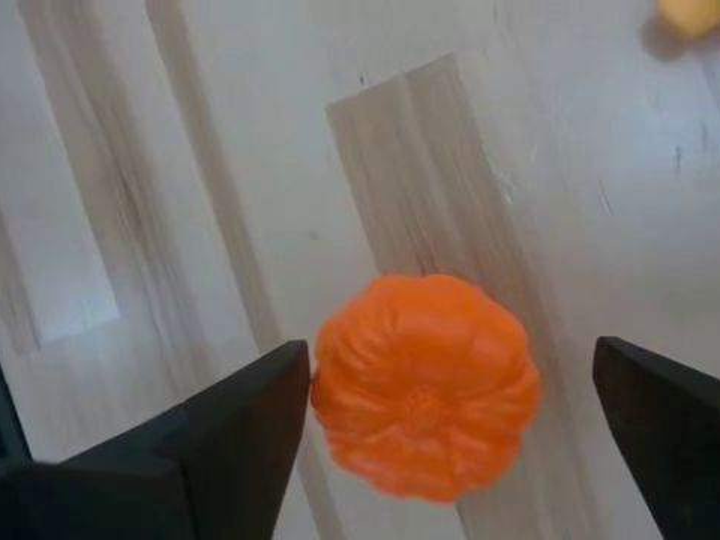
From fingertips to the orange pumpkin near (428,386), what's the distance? 0.013 m
